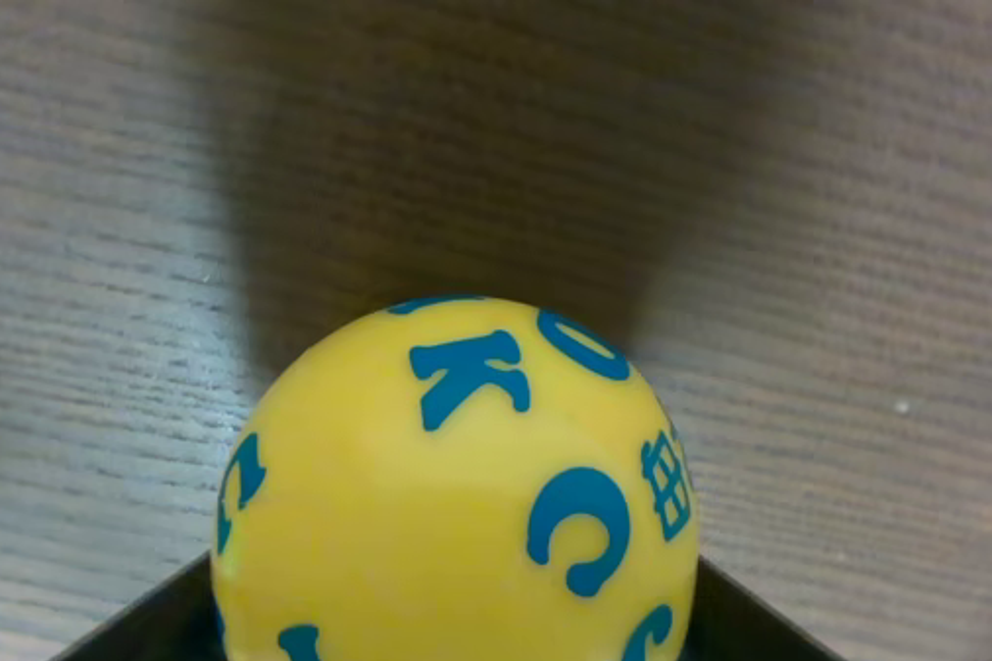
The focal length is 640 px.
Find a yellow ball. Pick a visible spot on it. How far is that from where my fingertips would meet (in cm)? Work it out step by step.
Where the fingertips would meet: pixel (436, 578), depth ≈ 9.5 cm
Yellow ball: pixel (457, 552), depth ≈ 6.4 cm
Ahead = object depth - fingertip depth = 6.4 - 9.5 = -3.1 cm
Right of the fingertips ≈ 0.2 cm
Down from the fingertips ≈ -1.4 cm
Distance = √(ahead² + right² + down²) = √((-3.1)² + 0.2² + (-1.4)²) = 3.4 cm
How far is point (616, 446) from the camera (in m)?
0.069
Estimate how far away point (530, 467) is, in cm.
6.5
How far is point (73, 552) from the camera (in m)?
0.132
